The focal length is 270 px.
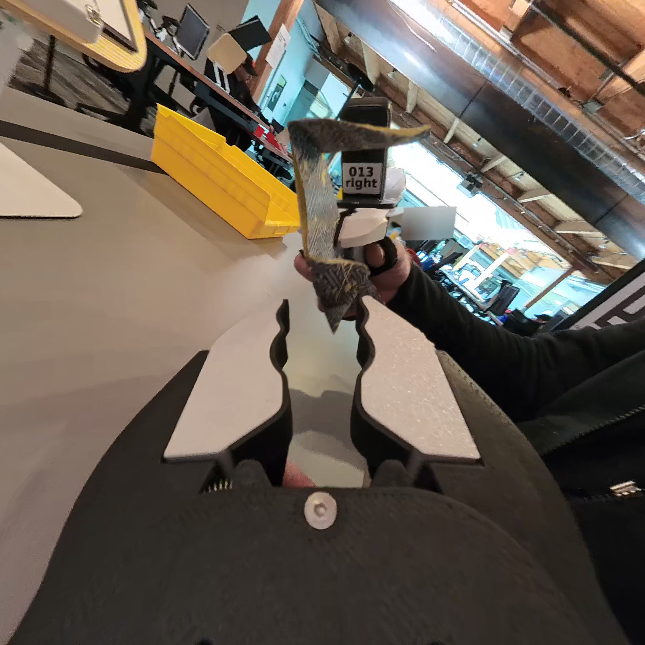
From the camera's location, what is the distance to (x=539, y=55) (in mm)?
3092

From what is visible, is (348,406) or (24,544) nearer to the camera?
(24,544)

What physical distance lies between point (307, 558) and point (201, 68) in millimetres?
6721

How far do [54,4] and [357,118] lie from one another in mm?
242

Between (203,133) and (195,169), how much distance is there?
174 mm

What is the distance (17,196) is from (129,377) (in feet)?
0.774

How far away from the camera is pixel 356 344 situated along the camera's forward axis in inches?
19.55

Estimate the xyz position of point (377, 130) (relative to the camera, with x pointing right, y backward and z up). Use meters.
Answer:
(0.022, -0.111, 0.079)

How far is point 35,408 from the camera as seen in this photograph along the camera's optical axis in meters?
0.158

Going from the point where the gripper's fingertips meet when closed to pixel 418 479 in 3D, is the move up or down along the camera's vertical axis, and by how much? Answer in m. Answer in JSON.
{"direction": "down", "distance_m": 0.048}

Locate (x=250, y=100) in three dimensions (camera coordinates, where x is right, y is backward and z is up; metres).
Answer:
(-0.762, -2.875, 2.358)

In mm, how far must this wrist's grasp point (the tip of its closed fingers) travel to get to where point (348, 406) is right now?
230

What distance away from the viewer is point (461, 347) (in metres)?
0.346

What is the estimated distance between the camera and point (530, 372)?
0.350 m

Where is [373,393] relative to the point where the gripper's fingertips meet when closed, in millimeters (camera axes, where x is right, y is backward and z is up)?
(14, 66, -31)

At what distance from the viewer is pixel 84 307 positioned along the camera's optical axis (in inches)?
8.85

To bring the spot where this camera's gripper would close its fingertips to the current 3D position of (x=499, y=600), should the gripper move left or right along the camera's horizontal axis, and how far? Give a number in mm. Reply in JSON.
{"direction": "right", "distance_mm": 26}

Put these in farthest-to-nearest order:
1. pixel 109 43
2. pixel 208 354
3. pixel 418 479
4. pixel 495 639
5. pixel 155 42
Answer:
pixel 155 42, pixel 109 43, pixel 208 354, pixel 418 479, pixel 495 639

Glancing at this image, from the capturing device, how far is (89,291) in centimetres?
24.0

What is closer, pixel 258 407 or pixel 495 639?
pixel 495 639

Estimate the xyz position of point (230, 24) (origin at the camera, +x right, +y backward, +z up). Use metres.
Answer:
(-1.672, -4.905, 5.398)

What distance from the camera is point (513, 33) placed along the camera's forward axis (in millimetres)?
2909

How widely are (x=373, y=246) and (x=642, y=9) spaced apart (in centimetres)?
429.3

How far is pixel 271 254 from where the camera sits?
57.7 cm

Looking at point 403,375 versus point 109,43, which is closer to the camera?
point 403,375

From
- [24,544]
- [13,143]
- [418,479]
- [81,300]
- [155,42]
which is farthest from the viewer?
[155,42]

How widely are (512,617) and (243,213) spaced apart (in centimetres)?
58.8
